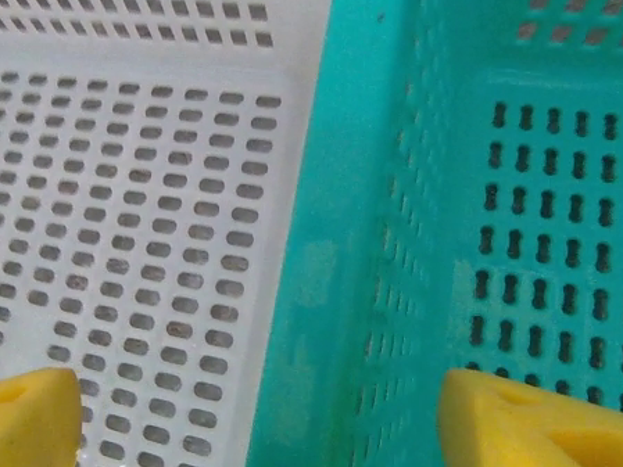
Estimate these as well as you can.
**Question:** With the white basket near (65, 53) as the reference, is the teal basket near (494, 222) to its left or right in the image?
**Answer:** Right.

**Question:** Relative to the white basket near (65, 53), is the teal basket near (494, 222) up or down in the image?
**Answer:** Down.

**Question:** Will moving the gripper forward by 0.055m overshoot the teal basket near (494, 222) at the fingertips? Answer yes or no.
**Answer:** No.

